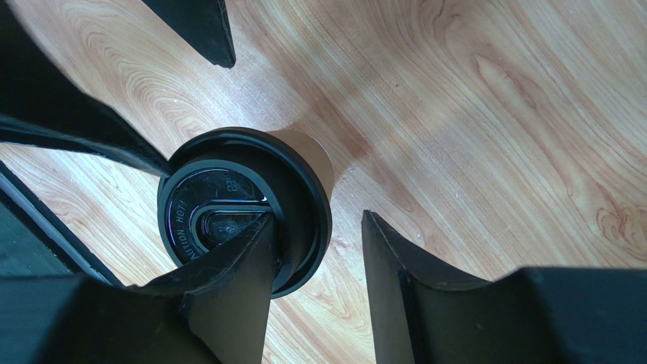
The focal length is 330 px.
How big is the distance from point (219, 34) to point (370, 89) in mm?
102

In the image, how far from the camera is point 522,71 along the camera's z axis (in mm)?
193

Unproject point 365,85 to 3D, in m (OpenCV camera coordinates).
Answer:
(0.031, -0.063, 0.215)

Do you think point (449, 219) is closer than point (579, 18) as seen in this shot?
No

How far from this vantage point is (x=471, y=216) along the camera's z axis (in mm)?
226

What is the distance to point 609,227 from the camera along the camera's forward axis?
20.9cm

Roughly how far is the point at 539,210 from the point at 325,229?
15.6 cm

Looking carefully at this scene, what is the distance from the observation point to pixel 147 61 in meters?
0.244

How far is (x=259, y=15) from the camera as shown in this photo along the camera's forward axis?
0.216 metres

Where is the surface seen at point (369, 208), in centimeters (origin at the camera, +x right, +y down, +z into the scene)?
(3.7, 2.0, 24.0)

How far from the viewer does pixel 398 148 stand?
8.78 inches

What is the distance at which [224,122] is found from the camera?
0.803 ft

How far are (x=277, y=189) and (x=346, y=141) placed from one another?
103 millimetres

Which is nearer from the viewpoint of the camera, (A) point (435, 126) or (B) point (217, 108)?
(A) point (435, 126)

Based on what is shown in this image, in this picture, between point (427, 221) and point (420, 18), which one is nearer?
point (420, 18)

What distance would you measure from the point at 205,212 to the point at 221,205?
0.039 feet

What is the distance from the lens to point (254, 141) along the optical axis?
147mm

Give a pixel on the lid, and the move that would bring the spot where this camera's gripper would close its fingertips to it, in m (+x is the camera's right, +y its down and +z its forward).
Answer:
(221, 197), offset (-0.044, -0.009, -0.002)
